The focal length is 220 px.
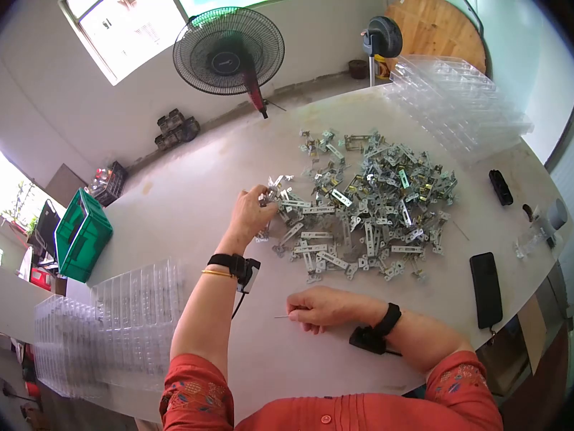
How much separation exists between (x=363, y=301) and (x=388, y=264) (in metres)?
0.133

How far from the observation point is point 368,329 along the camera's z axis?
0.328 meters

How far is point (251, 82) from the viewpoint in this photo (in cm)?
90.5

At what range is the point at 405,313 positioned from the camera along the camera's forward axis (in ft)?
1.009

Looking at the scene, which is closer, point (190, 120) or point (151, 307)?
point (151, 307)

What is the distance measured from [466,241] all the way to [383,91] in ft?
2.087

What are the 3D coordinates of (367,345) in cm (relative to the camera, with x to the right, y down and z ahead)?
(14.9, 23.2, 33.1)

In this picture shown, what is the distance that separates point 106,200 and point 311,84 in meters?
2.895

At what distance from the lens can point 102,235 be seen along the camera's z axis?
674mm

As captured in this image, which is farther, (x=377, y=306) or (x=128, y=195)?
(x=128, y=195)

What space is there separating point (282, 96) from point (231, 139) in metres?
1.705

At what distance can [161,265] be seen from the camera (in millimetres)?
510

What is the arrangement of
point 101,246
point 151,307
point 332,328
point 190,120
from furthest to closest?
point 190,120
point 101,246
point 151,307
point 332,328

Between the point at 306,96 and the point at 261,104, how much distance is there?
1.290 m

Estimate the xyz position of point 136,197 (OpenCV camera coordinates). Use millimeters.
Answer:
(-609, -79, 749)

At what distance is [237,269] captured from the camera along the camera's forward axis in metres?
0.369

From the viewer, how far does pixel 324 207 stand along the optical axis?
47.1 centimetres

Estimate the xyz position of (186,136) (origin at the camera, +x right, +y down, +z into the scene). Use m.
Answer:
(-1.181, -0.940, 2.314)

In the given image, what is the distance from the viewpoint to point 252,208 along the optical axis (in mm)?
427

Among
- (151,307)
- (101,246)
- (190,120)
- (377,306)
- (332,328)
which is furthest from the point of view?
(190,120)

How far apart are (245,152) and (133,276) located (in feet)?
1.738

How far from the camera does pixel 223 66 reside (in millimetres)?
676

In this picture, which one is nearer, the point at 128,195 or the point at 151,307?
the point at 151,307
